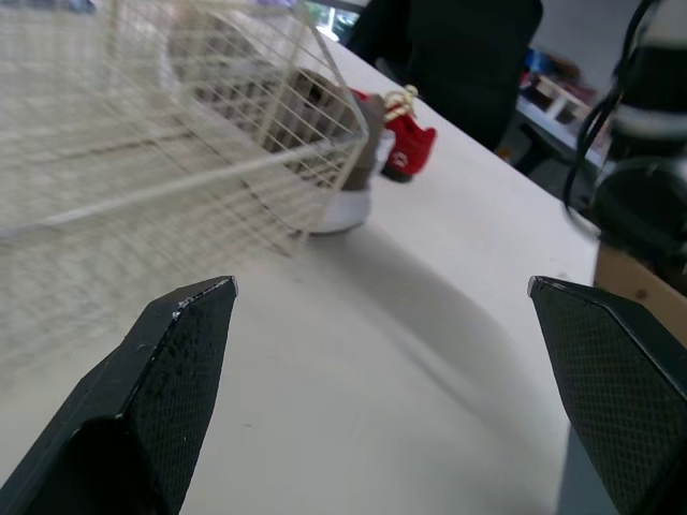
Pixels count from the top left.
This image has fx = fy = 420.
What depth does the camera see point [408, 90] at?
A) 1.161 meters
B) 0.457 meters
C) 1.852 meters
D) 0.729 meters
B
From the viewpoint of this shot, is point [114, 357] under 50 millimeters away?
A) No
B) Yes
A
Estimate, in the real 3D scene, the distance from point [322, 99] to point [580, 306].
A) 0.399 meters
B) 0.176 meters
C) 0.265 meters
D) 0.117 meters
C
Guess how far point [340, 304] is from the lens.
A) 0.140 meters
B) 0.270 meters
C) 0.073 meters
B
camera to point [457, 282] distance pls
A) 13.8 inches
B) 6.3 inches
A
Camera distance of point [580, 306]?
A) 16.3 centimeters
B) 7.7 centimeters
B
